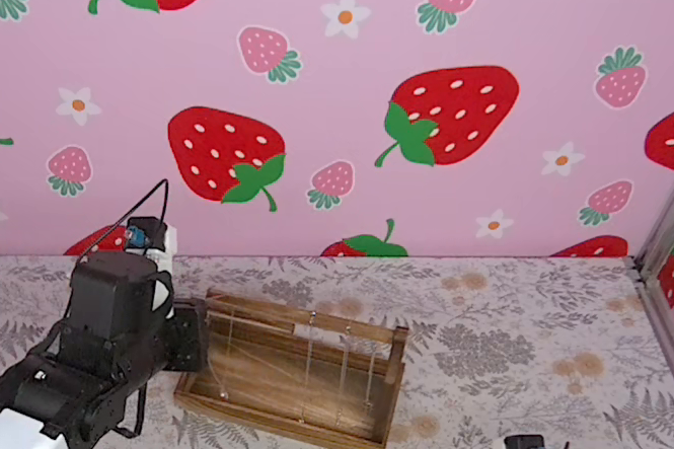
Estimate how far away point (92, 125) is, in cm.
108.3
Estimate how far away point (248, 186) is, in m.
1.168
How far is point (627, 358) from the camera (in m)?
1.117
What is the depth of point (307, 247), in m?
1.259
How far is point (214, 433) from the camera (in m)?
1.029
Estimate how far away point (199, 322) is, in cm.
68.4
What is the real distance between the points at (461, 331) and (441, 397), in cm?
14.0
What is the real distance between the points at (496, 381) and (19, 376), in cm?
75.2
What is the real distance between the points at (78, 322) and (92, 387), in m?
0.059
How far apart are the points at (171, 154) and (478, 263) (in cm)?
53.8
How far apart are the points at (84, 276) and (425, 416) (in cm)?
62.8
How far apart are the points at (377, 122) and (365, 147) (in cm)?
4.2
